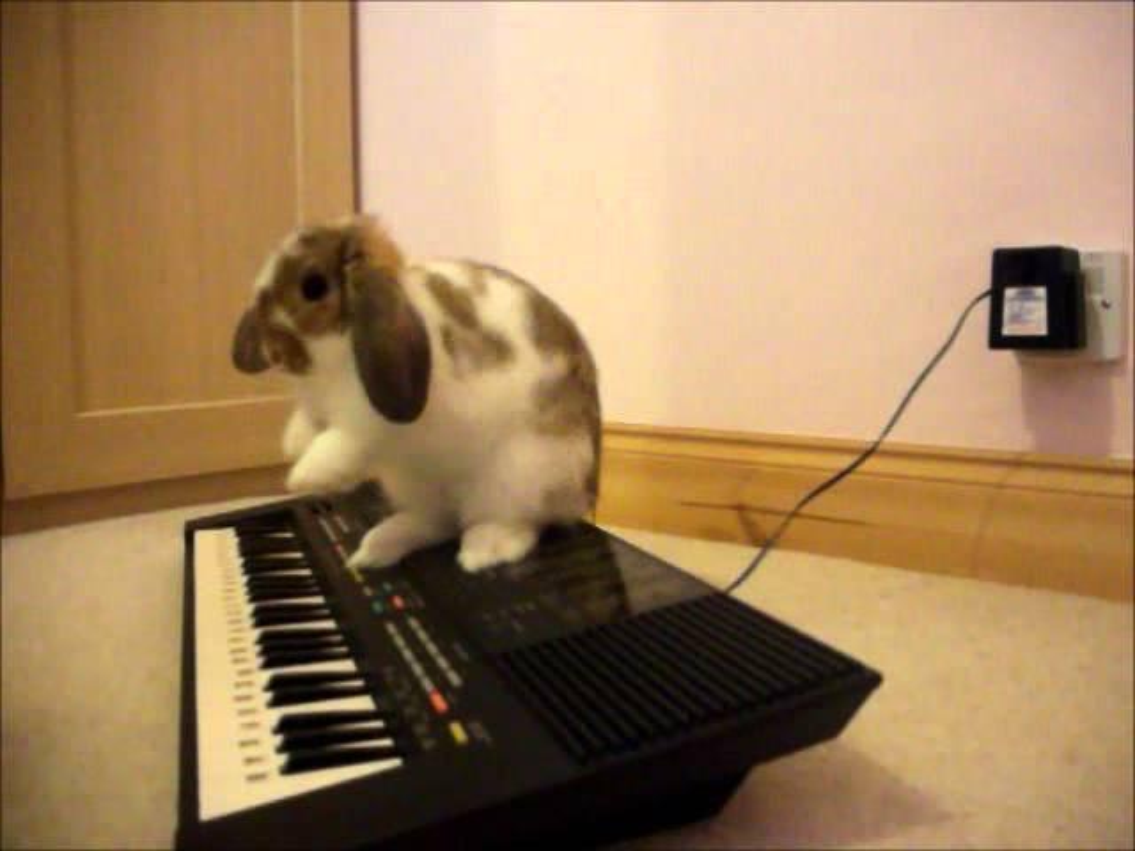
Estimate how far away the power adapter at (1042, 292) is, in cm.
81.3
